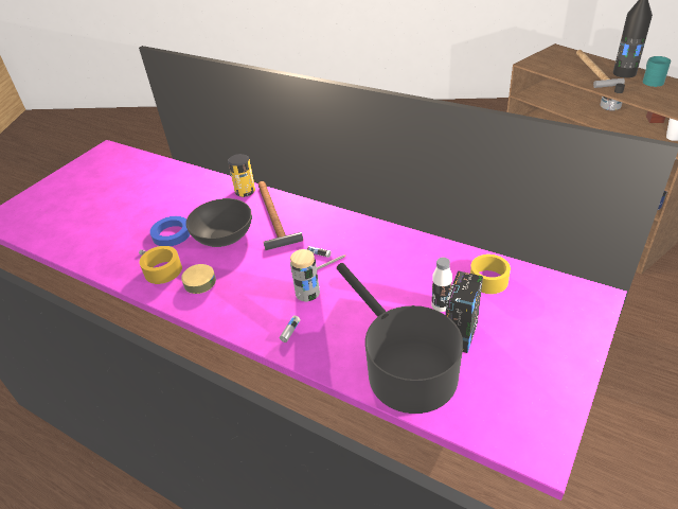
Which one is closer to the lens, the box at [465, 304] or the hammer at [277, 224], in this image? -> The box
Relative to point [656, 485], how far back does point [155, 52] sit (m)? -> 0.39 m
Camera-to-point [237, 473] range (m)? -> 1.34 m
The hammer at [277, 224] from the box at [465, 304], distance (m)? -> 0.67 m
